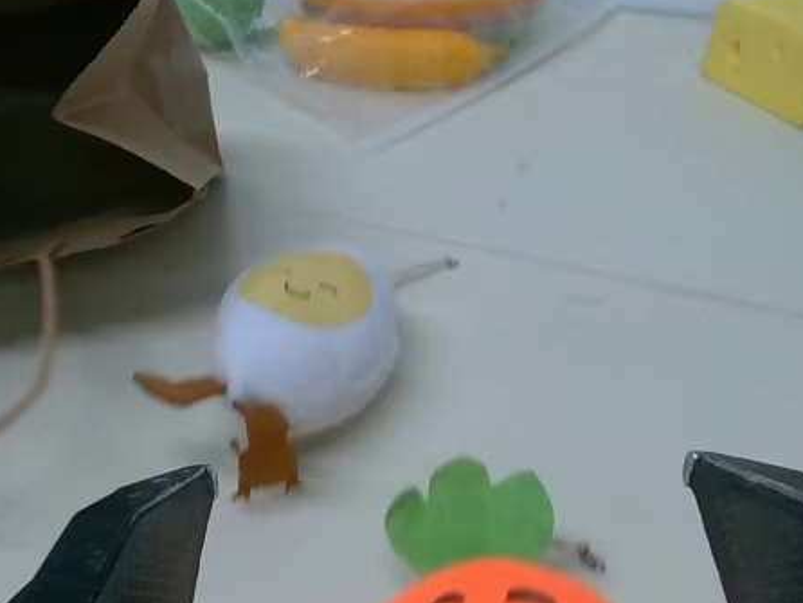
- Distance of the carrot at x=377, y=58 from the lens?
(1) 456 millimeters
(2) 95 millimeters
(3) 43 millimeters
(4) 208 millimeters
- 1
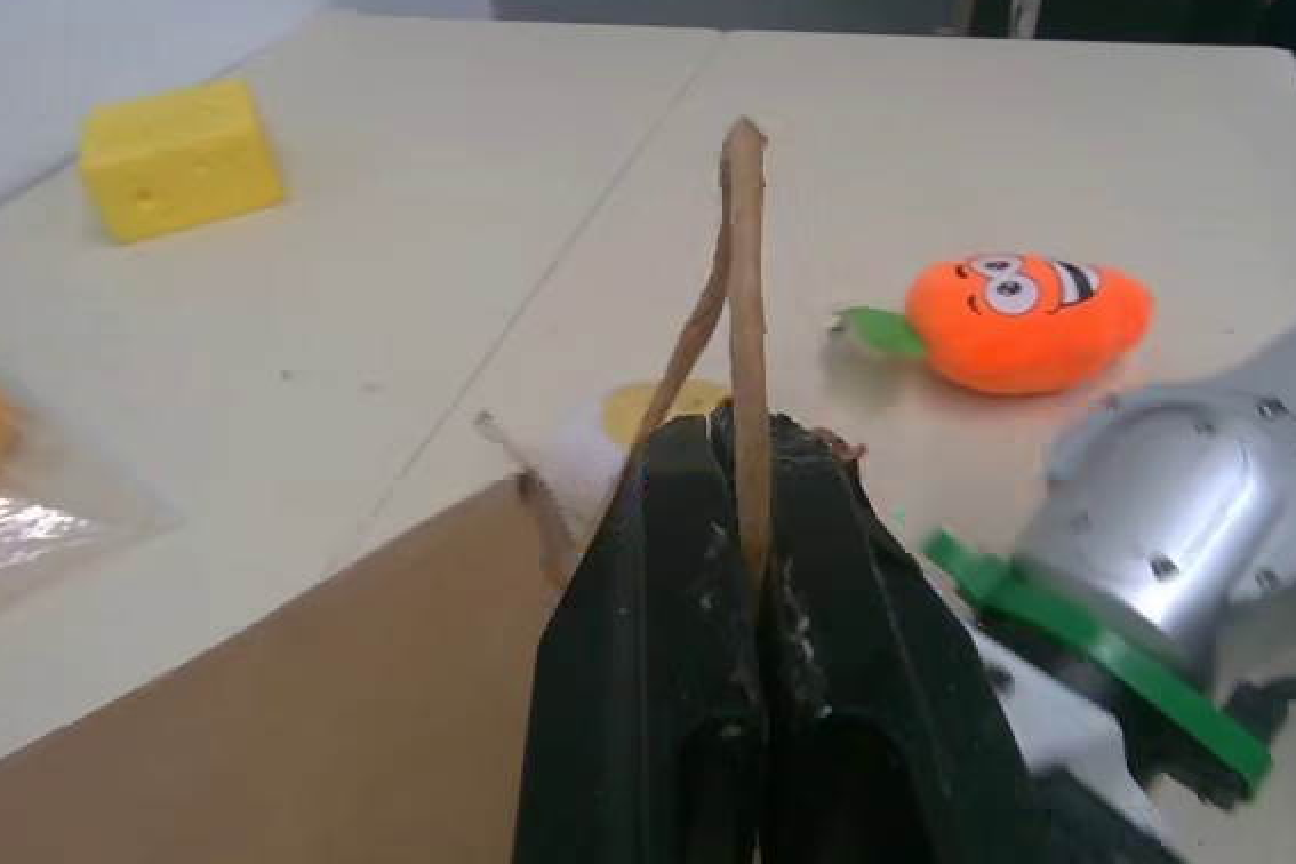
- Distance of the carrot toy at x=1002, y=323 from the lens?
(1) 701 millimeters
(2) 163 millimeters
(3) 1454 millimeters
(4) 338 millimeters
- 4
